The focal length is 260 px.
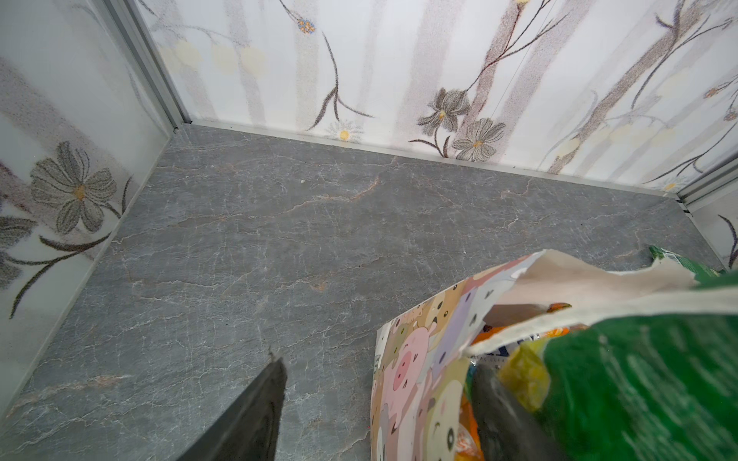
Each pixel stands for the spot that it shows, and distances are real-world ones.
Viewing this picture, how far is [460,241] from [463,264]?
0.137ft

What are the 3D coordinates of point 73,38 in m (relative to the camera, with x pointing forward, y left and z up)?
(0.313, 0.370, 0.215)

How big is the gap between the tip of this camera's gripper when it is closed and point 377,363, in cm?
22.9

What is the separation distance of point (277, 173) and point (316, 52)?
0.194 meters

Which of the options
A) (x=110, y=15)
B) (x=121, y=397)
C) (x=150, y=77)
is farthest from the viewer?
(x=150, y=77)

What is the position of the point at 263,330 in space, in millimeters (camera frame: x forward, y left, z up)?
(324, 144, -121)

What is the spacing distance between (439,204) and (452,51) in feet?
0.775

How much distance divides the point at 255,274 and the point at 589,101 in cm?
65.1

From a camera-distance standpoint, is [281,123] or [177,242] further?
[281,123]

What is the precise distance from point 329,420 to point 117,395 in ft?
0.733

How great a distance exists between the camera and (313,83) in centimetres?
45.4

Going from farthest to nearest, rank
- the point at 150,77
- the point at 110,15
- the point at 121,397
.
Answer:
the point at 150,77
the point at 110,15
the point at 121,397

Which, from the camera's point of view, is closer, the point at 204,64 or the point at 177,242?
the point at 177,242

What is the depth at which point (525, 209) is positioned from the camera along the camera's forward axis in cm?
51.5

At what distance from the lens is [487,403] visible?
0.257 feet

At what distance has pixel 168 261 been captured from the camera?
34.4 cm

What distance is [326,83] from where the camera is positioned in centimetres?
45.5

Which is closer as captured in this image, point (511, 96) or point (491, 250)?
point (491, 250)

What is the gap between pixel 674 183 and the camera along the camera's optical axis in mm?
655

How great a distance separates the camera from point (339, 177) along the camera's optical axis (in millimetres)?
470

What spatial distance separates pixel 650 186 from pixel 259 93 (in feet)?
3.101

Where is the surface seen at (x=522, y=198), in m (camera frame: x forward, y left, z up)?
(0.531, -0.299, 0.057)

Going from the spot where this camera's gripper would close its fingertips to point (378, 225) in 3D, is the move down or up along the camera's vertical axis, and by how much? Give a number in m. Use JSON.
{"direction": "up", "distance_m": 0.055}

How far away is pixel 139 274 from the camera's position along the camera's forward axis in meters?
0.330

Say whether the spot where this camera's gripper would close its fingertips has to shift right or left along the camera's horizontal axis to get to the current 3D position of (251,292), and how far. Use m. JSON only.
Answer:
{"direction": "left", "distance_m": 0.168}

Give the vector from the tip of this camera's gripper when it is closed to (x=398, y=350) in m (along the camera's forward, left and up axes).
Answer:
(0.122, -0.018, -0.045)

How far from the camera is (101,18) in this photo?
1.114ft
